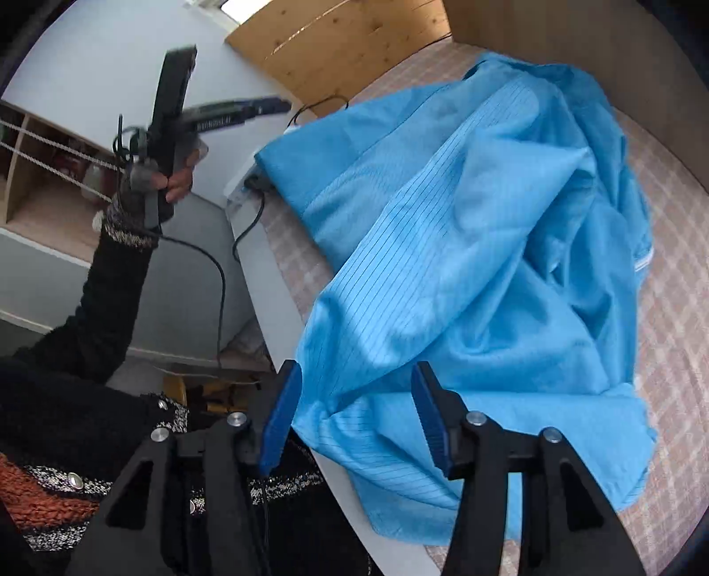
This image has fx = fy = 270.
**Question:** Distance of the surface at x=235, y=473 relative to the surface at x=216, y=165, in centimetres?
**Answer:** 55.7 centimetres

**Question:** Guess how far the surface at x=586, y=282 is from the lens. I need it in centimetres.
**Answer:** 16.9 centimetres

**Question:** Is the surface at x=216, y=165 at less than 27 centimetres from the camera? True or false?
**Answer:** False

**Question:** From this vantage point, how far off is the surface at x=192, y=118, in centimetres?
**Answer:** 17.4 centimetres

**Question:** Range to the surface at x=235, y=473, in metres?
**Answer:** 0.054 metres

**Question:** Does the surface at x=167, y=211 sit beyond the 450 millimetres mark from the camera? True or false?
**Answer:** False

